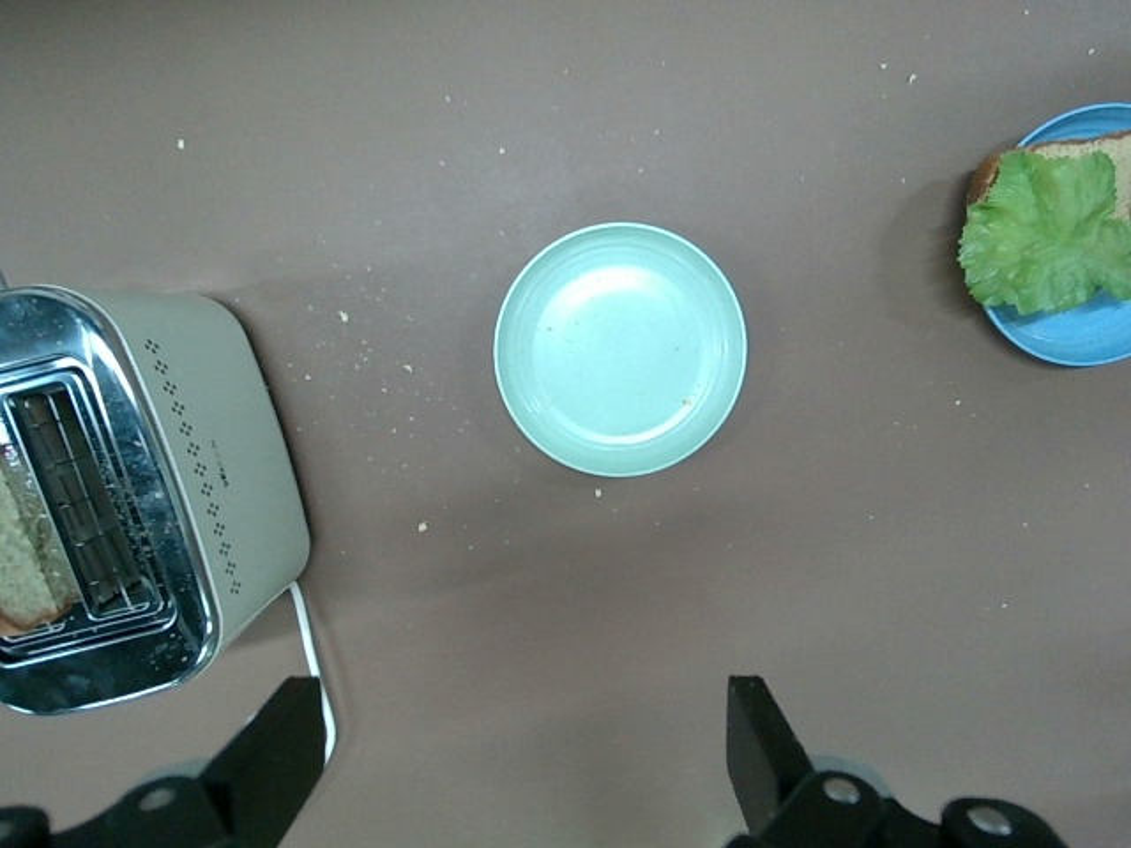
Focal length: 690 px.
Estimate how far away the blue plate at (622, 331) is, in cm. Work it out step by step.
True size: about 20.0 cm
Edge pixels: (621, 223), (621, 476)
Size in pixels = 476 - 223 = 253 px
Distance from the camera = focal length * true size / size in pixels = 690 * 20.0 / 253 = 54.5 cm
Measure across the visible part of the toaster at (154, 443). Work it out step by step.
True size: about 24.9 cm
Edge pixels: (154, 294), (154, 691)
Size in pixels = 691 - 294 = 397 px
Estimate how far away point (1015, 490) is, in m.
0.587
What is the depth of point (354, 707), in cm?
60.8
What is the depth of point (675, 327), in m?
0.552
